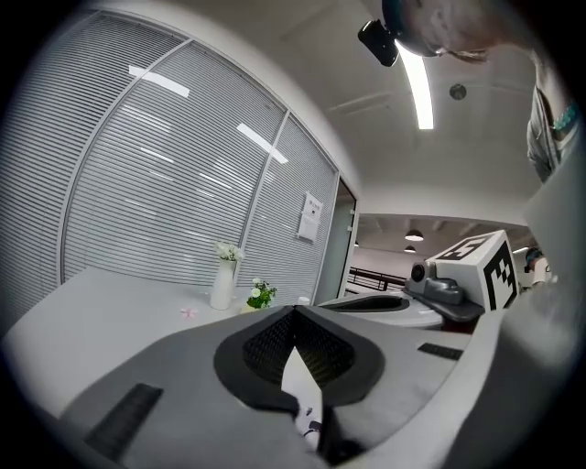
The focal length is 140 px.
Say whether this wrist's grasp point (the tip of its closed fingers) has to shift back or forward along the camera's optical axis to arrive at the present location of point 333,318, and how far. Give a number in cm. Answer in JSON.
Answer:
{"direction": "back", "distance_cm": 3.0}

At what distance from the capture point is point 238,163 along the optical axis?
0.877 metres

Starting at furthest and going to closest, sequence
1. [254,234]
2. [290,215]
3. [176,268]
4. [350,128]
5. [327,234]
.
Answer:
[350,128], [327,234], [290,215], [254,234], [176,268]

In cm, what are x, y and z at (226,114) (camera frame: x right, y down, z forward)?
(-47.7, -86.0, 73.6)

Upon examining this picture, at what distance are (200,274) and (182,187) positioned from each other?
0.538m

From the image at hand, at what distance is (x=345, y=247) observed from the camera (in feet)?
8.008

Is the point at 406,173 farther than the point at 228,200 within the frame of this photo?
Yes

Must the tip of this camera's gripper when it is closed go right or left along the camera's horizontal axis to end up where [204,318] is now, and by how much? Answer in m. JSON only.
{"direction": "left", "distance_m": 0.360}

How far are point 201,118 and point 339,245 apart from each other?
2.561 metres

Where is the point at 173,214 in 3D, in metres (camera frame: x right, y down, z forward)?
(-0.673, -0.112, 0.625)

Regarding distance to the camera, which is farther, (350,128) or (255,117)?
(350,128)

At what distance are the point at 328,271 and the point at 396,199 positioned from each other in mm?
1853

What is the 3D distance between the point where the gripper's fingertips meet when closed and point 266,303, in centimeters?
49.8

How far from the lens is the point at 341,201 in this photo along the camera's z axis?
268.2 centimetres

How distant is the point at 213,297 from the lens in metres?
0.551

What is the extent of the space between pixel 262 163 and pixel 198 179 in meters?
0.508

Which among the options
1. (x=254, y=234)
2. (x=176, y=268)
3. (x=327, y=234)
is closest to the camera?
(x=176, y=268)

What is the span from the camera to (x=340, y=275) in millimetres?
2377

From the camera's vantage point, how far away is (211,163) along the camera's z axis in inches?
29.19

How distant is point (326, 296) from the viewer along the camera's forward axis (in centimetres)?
240.4

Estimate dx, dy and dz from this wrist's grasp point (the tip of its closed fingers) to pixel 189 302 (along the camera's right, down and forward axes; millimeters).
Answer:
(-484, 259, 397)

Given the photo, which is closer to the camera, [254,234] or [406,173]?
[254,234]

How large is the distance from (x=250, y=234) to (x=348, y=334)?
101.0 cm

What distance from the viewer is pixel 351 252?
2.418 m

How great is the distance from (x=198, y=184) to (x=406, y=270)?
679.7 centimetres

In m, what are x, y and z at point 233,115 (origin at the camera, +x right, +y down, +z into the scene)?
(-0.438, -0.872, 0.777)

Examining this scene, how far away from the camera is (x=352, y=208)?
253.2cm
